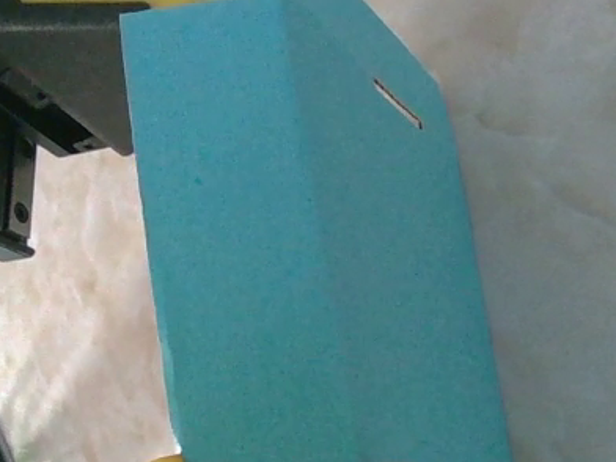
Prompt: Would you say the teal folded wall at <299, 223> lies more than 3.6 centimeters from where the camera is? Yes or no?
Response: yes

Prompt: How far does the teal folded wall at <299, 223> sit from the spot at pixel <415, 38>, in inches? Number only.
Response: 6.5

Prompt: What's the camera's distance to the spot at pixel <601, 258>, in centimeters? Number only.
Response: 18.3

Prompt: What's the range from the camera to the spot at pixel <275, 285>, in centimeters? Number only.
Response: 8.8

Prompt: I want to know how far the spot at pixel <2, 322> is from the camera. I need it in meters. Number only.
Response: 0.519

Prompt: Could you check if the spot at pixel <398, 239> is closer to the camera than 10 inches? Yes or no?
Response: yes

